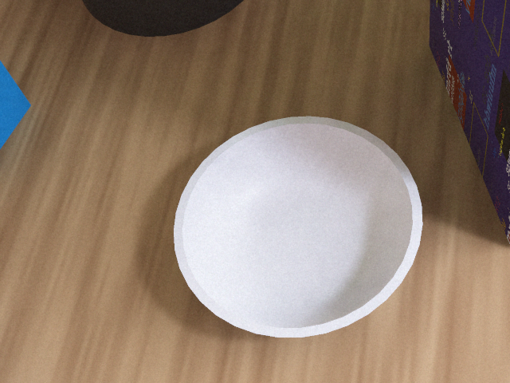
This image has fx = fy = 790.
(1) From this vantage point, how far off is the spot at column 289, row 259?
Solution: 26.7 centimetres
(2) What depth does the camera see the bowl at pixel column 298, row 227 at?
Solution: 27.3 centimetres
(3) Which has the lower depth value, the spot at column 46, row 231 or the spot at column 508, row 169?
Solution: the spot at column 508, row 169
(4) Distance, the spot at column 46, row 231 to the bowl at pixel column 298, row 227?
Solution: 9.5 centimetres
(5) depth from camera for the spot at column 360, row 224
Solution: 26.9 centimetres
